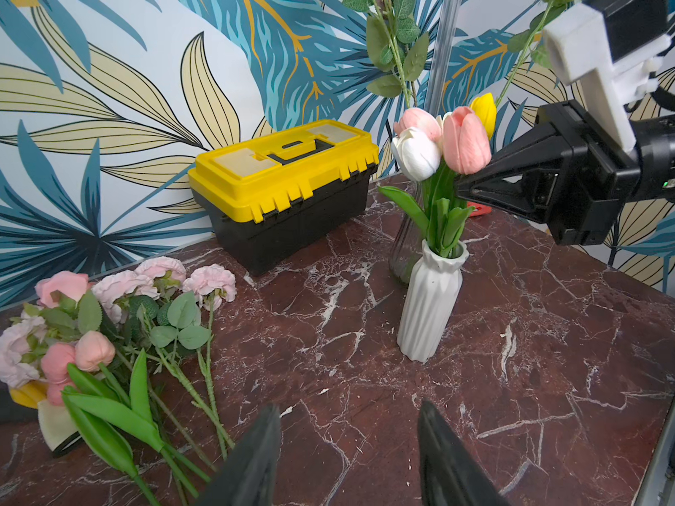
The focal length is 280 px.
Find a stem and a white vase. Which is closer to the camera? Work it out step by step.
Stem: at (137, 478), depth ≈ 29.1 cm
White vase: at (436, 281), depth ≈ 33.2 cm
Depths: 29.1 < 33.2
Closer to the camera: stem
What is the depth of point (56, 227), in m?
0.478
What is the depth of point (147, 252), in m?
0.588
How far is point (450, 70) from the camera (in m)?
0.816
